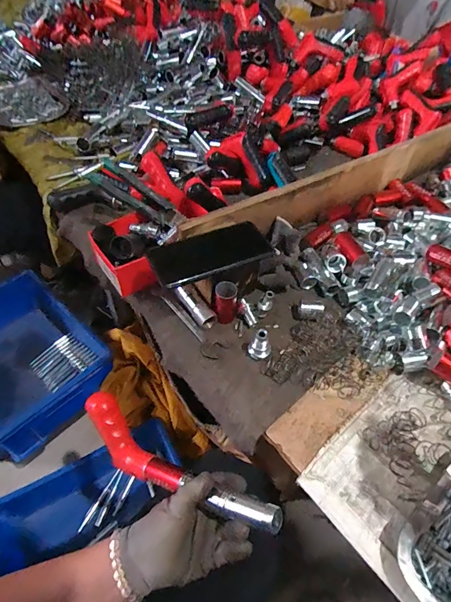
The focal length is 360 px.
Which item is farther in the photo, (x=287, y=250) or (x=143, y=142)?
(x=143, y=142)

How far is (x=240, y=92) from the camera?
0.89 m

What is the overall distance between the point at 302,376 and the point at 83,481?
26.44 inches

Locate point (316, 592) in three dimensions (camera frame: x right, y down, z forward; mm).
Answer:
(199, 640, 781)

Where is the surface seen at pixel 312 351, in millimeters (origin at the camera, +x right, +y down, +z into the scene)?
(120, 69, 488)

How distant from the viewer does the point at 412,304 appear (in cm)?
50.9

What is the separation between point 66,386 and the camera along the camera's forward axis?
0.78 meters

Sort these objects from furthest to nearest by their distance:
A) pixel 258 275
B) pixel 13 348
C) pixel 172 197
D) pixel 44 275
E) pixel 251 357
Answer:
1. pixel 44 275
2. pixel 13 348
3. pixel 172 197
4. pixel 258 275
5. pixel 251 357

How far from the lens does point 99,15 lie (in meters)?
1.16

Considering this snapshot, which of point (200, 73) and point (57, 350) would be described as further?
point (57, 350)

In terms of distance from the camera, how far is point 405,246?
62.3 cm

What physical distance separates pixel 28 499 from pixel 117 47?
45.74 inches

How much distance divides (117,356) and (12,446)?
281 mm

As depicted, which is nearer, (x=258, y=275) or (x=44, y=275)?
(x=258, y=275)

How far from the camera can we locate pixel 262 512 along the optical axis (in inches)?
13.97

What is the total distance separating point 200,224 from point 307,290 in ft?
0.66

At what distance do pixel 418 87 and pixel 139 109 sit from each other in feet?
2.27

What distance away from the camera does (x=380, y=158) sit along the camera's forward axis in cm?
67.7

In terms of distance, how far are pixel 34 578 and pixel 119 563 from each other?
0.278ft

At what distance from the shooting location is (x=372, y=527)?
1.190 feet

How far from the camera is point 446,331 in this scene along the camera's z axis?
486 mm

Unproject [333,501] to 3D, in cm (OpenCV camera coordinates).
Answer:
(11.3, 21.0, 37.3)

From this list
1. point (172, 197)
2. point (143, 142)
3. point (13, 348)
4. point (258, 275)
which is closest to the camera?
point (258, 275)
